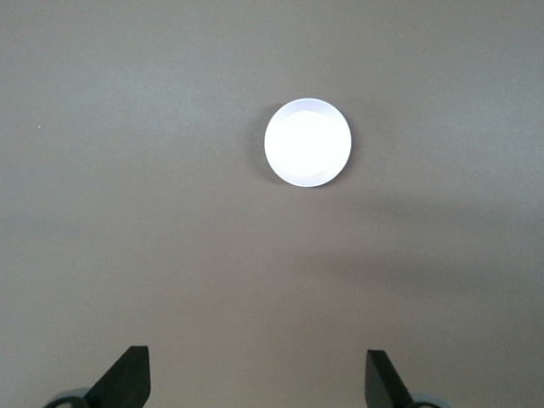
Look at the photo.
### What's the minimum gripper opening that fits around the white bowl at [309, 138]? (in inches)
4.9 in

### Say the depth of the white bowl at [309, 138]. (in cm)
53.8 cm

